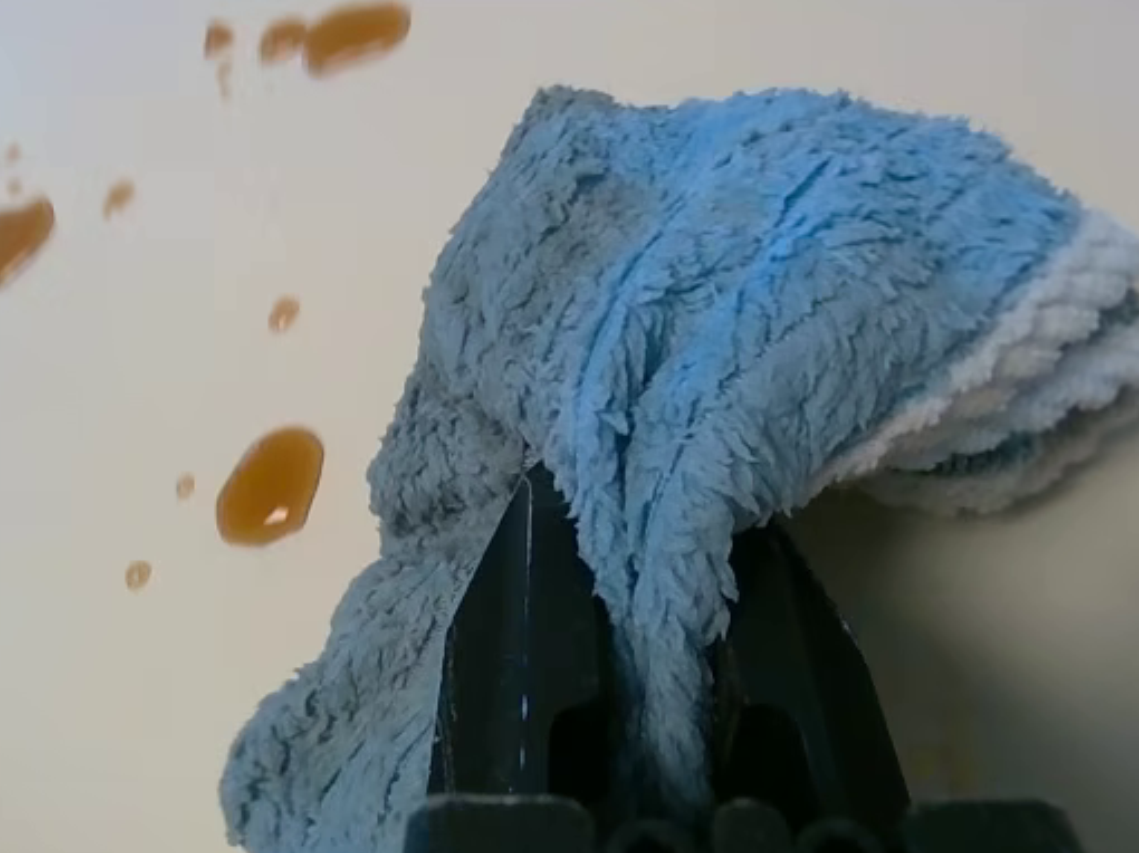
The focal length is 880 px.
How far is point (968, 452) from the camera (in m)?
0.112
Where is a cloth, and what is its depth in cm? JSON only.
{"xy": [733, 307], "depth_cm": 9.9}
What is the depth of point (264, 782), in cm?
11.8
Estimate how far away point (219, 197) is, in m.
0.237
